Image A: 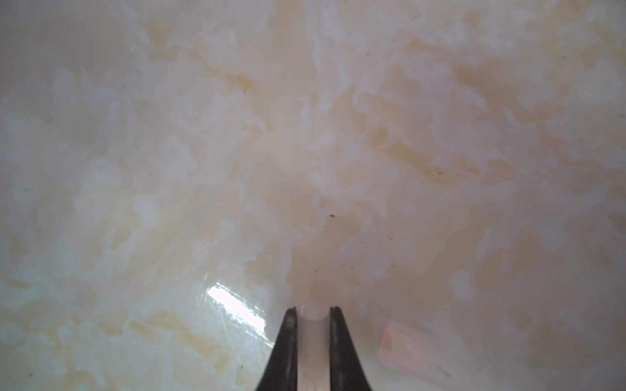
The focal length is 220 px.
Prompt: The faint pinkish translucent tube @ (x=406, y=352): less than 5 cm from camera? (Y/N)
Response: N

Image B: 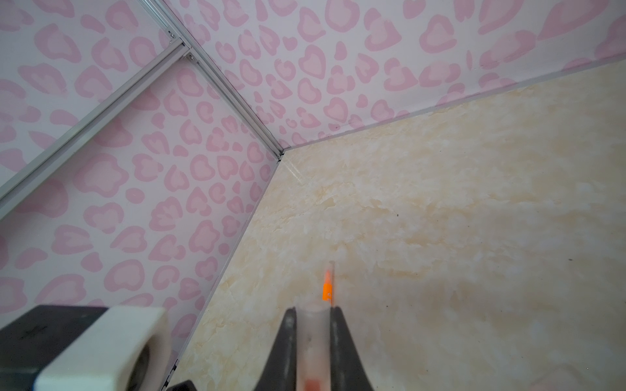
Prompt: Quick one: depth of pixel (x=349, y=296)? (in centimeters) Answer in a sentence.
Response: It's about 35.4 cm away.

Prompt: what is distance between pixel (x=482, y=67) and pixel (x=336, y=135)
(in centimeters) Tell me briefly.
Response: Approximately 35.7 cm.

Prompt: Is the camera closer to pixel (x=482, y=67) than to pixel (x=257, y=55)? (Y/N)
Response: Y

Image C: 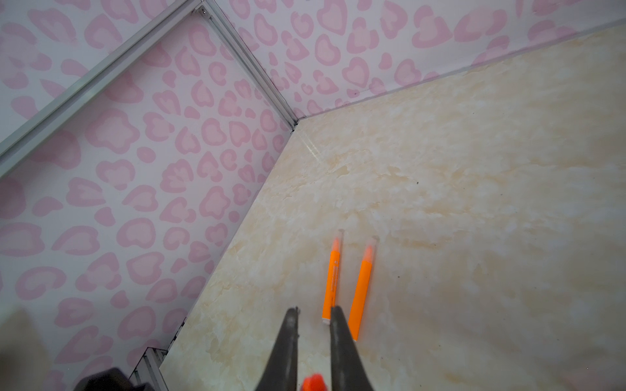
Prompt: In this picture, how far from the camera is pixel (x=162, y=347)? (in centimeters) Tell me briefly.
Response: 54.5 cm from the camera.

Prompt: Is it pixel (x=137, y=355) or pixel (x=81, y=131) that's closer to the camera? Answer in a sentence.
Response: Pixel (x=81, y=131) is the nearer one.

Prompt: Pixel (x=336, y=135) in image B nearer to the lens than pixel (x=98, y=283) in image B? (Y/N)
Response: N

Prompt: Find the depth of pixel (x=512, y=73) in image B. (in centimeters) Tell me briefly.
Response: Estimated at 41.6 cm.

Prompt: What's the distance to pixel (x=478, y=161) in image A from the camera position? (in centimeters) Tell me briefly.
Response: 11.6 cm or so.

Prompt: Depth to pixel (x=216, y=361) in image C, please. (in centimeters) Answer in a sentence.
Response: Its depth is about 38.2 cm.

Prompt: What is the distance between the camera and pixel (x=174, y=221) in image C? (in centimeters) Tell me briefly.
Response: Approximately 55.8 cm.

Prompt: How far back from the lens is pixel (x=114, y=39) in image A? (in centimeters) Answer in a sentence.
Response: Its depth is about 12.2 cm.

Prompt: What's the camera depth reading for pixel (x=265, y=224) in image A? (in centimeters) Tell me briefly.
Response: 11.8 cm, roughly.

